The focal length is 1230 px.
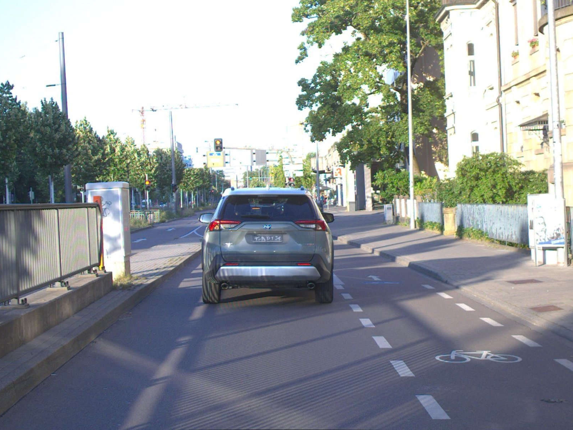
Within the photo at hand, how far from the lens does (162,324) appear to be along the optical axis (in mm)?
15257

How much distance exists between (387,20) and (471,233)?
2864 centimetres

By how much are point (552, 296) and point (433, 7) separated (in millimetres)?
45339

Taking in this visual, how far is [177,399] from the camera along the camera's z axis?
9.64 m

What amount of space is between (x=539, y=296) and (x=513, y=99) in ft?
106

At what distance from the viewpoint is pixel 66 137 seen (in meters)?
54.9

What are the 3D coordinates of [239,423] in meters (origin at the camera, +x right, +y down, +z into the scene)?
(-0.33, 1.44, 8.56)

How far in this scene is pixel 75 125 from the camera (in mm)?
55372

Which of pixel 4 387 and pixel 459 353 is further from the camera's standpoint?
pixel 459 353

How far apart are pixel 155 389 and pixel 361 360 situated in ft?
8.52

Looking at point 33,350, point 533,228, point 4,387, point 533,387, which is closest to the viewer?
point 4,387

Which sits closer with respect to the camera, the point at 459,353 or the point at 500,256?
the point at 459,353

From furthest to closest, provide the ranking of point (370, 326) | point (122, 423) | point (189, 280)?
point (189, 280) → point (370, 326) → point (122, 423)

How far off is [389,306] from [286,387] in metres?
7.74

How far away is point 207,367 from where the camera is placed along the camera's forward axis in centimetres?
1156

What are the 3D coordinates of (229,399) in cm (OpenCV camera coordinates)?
(-45, 143, 961)

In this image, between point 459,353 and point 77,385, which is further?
point 459,353

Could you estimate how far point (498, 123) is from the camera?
53853 millimetres

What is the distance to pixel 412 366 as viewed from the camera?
11483mm

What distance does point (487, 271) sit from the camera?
2403 cm

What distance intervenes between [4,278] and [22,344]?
2.06 feet

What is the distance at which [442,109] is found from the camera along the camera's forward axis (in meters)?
65.4

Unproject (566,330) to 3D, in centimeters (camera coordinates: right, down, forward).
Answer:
(319, 131, 1406)
